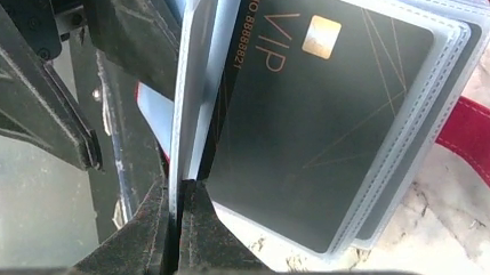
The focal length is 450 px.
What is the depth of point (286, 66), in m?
0.132
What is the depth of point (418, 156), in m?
0.128
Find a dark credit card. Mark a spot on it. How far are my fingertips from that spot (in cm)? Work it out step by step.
Where the fingertips would meet: at (183, 191), depth ≈ 14.9 cm
Dark credit card: at (320, 71), depth ≈ 12.8 cm
Forward = object depth - fingertip depth = 12.8 - 14.9 = -2.1 cm
Right of the fingertips ≈ 4.0 cm
Down from the fingertips ≈ -3.7 cm
Straight-line distance = √(forward² + right² + down²) = √((-2.1)² + 4.0² + (-3.7)²) = 5.8 cm
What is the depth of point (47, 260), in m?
0.545
